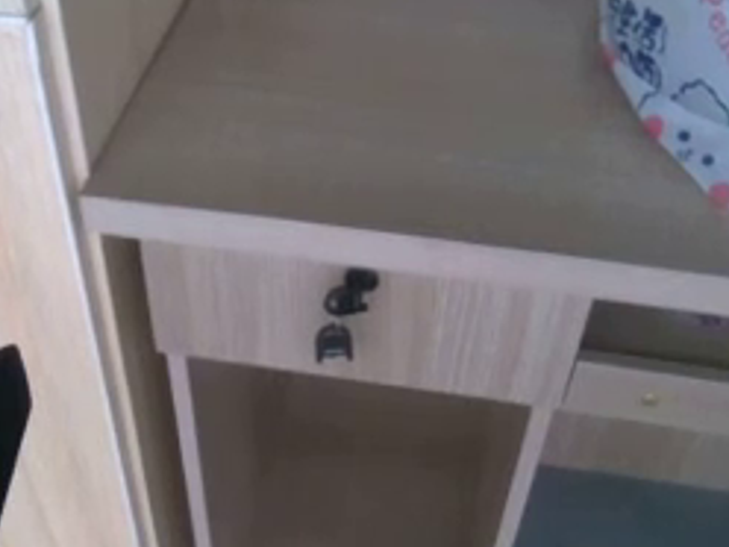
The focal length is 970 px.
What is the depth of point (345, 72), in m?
0.623
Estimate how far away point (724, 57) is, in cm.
52.9
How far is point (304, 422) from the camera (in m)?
1.068
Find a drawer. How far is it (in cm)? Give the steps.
Location: (457, 336)
Opposite edges: (150, 294), (576, 353)
Span in the image = sqrt((576 - 150)^2 + (353 - 294)^2) = 430 px
Actual span: about 26.4 cm
Distance from the camera = focal length * actual span / span in the image = 970 * 26.4 / 430 = 59.6 cm
